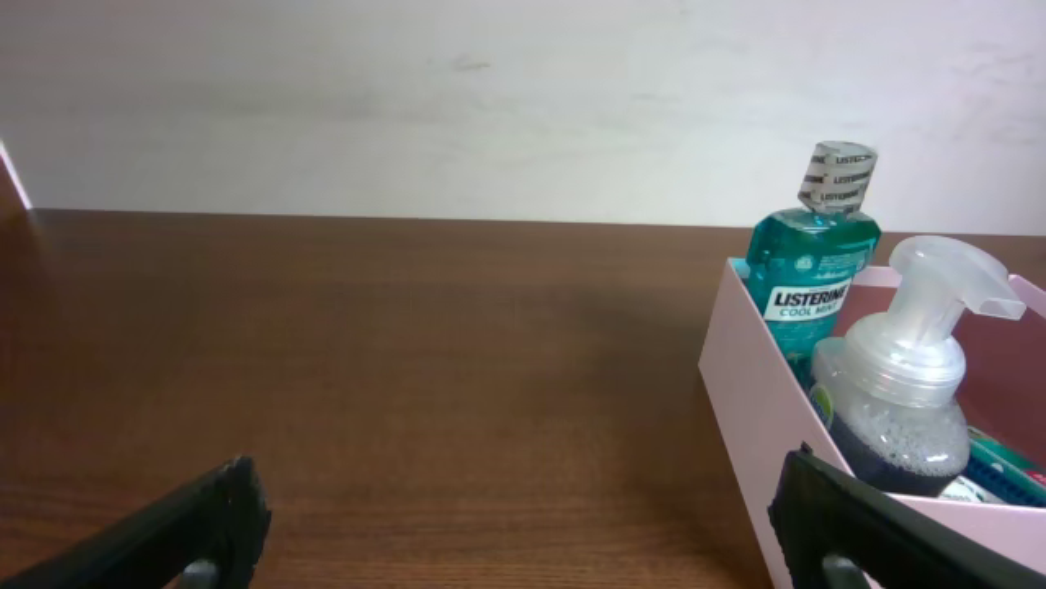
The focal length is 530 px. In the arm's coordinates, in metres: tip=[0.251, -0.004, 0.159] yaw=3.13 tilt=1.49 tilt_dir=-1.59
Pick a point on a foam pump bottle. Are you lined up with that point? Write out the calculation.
Foam pump bottle: at (898, 401)
Where the gripper would land if lowered straight down: below the picture
Gap right in the picture ~ 0.156 m
Gap up in the picture ~ 0.100 m
Picture right, in the arm's axes = (cos(yaw), sin(yaw)) = (cos(3.13), sin(3.13)) = (-1.000, 0.012)
Picture up, in the arm's axes = (-sin(yaw), cos(yaw)) = (-0.012, -1.000)
Move = gap right * picture right + gap up * picture up = 0.156 * (-1.000, 0.012) + 0.100 * (-0.012, -1.000) = (-0.157, -0.098) m
Target = tip + move = (0.251, -0.004) + (-0.157, -0.098) = (0.094, -0.102) m
Length of the move = sqrt((-0.157)**2 + (-0.098)**2) = 0.185 m
Lined up (within 0.02 m)? 0.185 >= 0.02, so no
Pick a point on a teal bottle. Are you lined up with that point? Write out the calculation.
Teal bottle: at (813, 280)
Where the gripper would land if lowered straight down: below the picture
Gap right in the picture ~ 0.174 m
Gap up in the picture ~ 0.210 m
Picture right, in the arm's axes = (cos(yaw), sin(yaw)) = (cos(3.13), sin(3.13)) = (-1.000, 0.012)
Picture up, in the arm's axes = (-sin(yaw), cos(yaw)) = (-0.012, -1.000)
Move = gap right * picture right + gap up * picture up = 0.174 * (-1.000, 0.012) + 0.210 * (-0.012, -1.000) = (-0.177, -0.208) m
Target = tip + move = (0.251, -0.004) + (-0.177, -0.208) = (0.074, -0.212) m
Length of the move = sqrt((-0.177)**2 + (-0.208)**2) = 0.273 m
Lined up (within 0.02 m)? 0.273 >= 0.02, so no
